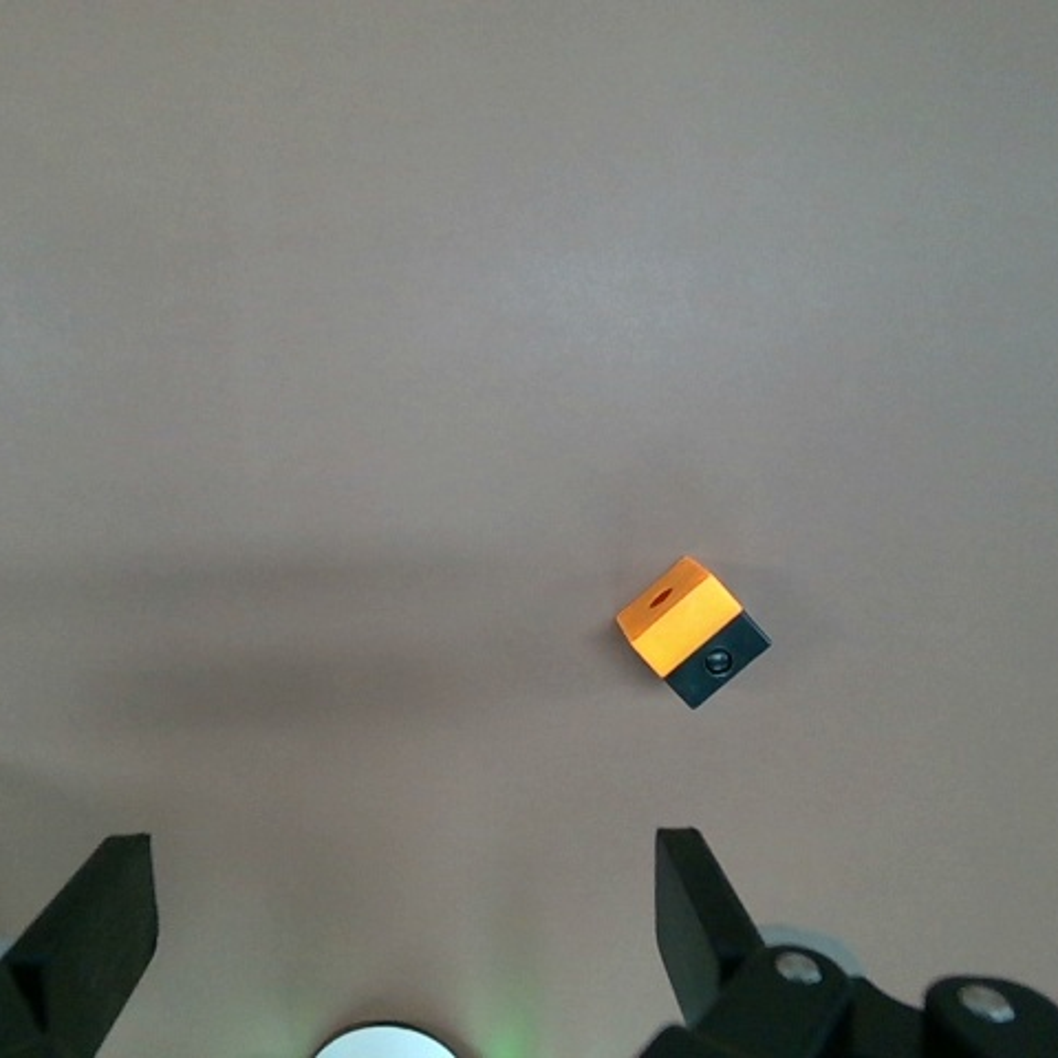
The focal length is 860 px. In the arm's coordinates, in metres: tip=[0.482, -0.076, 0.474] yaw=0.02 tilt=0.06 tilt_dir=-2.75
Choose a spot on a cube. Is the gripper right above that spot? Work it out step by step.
Cube: pixel (693, 629)
Where the gripper would land: (477, 524)
Gap right in the picture ≈ 0.146 m
Gap up in the picture ≈ -0.062 m
Picture right, in the arm's axes = (cos(yaw), sin(yaw)) = (cos(0.02), sin(0.02)) = (1.000, 0.020)
Picture up, in the arm's axes = (-sin(yaw), cos(yaw)) = (-0.020, 1.000)
Move = gap right * picture right + gap up * picture up = 0.146 * (1.000, 0.020) + (-0.062) * (-0.020, 1.000) = (0.147, -0.059) m
Target = tip + move = (0.482, -0.076) + (0.147, -0.059) = (0.629, -0.135) m
Distance to move = sqrt(0.147^2 + (-0.059)^2) = 0.158 m
Lined up (within 0.02 m)? 0.158 >= 0.02, so no
